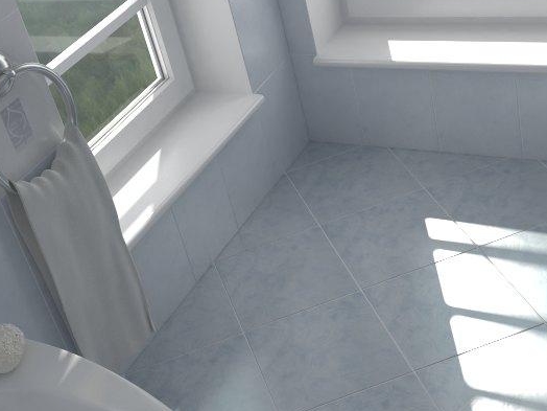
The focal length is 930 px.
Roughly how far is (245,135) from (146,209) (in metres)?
0.51

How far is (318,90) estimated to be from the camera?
9.94 feet

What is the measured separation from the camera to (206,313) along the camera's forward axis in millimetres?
2558

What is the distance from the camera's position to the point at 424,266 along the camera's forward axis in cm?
253

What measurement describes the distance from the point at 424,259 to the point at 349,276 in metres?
0.20

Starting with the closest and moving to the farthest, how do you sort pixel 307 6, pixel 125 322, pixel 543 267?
pixel 125 322, pixel 543 267, pixel 307 6

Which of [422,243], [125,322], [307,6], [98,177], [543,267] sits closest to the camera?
[98,177]

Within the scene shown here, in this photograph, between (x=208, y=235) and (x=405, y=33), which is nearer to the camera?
(x=208, y=235)

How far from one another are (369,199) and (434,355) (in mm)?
688

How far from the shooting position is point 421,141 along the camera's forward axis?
2.97m

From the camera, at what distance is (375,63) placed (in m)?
2.83

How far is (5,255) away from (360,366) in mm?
887

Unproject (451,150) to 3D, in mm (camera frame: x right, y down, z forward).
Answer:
(547, -172, 2932)

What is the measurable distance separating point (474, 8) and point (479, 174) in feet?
1.62

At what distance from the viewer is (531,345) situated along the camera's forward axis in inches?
87.6

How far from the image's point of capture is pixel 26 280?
2067 millimetres

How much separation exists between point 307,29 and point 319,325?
98 cm

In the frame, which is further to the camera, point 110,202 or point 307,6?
point 307,6

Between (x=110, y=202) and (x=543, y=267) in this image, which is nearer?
(x=110, y=202)

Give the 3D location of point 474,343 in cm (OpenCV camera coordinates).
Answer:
(47, 33, 227)

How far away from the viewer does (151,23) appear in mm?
2678

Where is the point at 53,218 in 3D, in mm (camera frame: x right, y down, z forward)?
(-488, 29, 2026)

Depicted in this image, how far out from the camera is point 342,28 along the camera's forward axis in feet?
10.0
